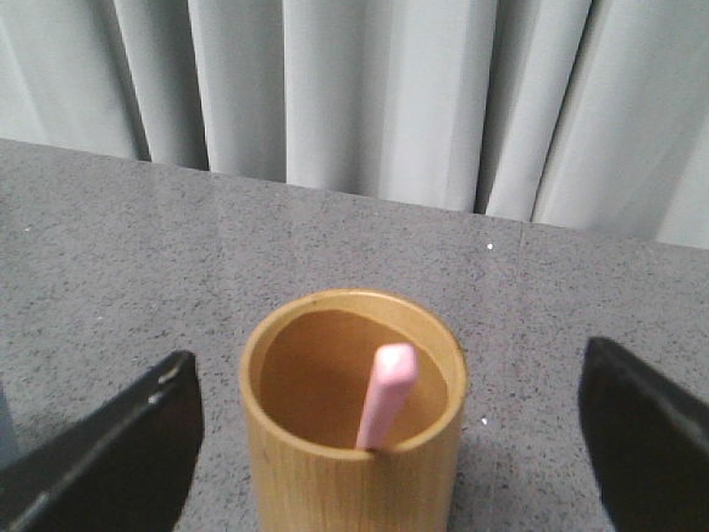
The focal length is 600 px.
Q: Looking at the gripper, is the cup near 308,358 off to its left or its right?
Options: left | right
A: left
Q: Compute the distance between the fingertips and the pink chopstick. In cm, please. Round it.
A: 1cm
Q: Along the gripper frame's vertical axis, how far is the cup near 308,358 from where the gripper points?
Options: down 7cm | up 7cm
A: down 7cm
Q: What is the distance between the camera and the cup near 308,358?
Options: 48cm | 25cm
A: 25cm
